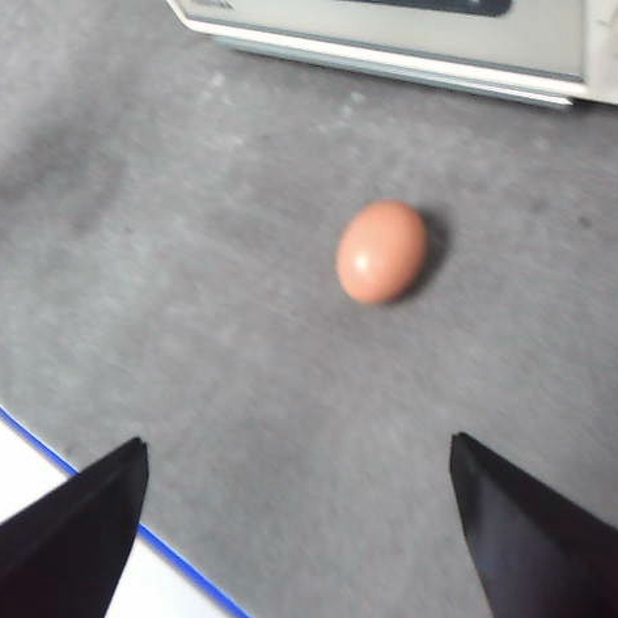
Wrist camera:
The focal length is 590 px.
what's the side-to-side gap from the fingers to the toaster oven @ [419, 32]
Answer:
Looks like 6.7 cm right.
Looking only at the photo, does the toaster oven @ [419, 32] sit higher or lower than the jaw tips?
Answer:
The toaster oven @ [419, 32] is higher in the photo.
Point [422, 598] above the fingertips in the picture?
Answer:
No.
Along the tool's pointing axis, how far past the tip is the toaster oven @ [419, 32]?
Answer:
26.2 cm from the fingertips.
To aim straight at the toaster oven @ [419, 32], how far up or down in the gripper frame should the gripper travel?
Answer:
I'd say 9.8 cm up.
